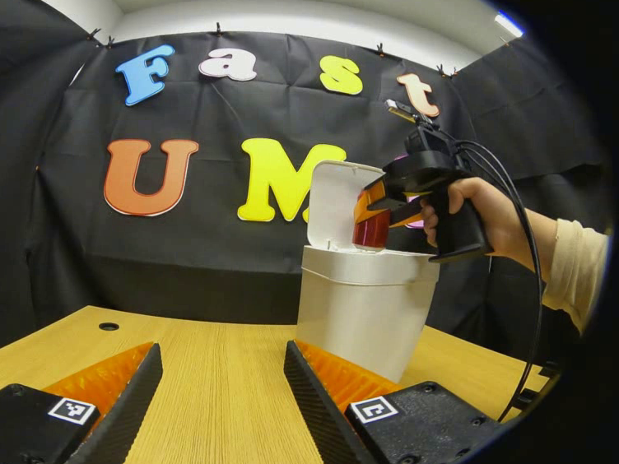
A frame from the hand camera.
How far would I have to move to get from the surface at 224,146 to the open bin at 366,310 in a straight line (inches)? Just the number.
28.3
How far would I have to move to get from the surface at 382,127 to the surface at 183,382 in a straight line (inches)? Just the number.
44.1
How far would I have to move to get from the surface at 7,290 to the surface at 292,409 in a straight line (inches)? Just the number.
33.4
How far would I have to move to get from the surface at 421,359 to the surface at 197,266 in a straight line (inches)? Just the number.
26.2
